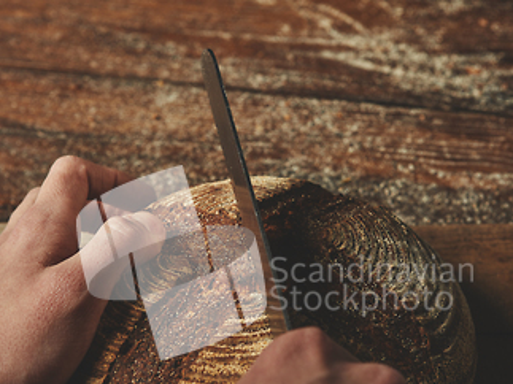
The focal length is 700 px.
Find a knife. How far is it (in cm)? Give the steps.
Pixel: (243, 189)
Edges: (205, 53), (281, 332)
Span in the image = √((281 - 205)² + (332 - 53)²) = 289 px
Actual span ≈ 14.4 cm
Depth = focal length · actual span / span in the image = 700 · 14.4 / 289 = 34.9 cm
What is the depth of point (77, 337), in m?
0.36
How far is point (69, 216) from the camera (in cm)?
40.6
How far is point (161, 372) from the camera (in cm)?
34.9
